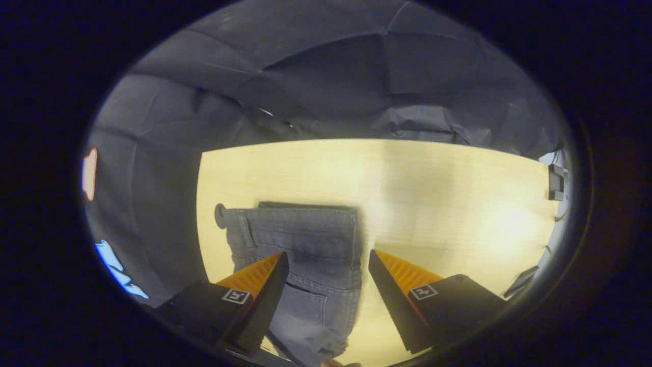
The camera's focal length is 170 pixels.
1. So how far away from us is the spot at pixel (198,260) in this picture?
1. 414.3 cm
2. 194.1 cm
3. 42.6 cm
4. 91.0 cm
3.
2. Compare the depth of the spot at pixel (290,134) and the spot at pixel (263,288); which is closer to the camera?
1. the spot at pixel (263,288)
2. the spot at pixel (290,134)
1.
3. Tell me which of the spot at pixel (277,239) and the spot at pixel (442,90) is more distant from the lens.
1. the spot at pixel (442,90)
2. the spot at pixel (277,239)
1.
4. Camera-to-spot at pixel (318,284) range?
1. 6.1 cm
2. 14.9 cm
3. 3.9 cm
4. 9.5 cm
2.
5. Camera-to-spot at pixel (265,81) range?
1. 70.4 cm
2. 35.5 cm
3. 17.9 cm
2.
6. Distance from the spot at pixel (318,284) to the spot at pixel (277,239)?
1. 4.6 cm
2. 7.2 cm
2.
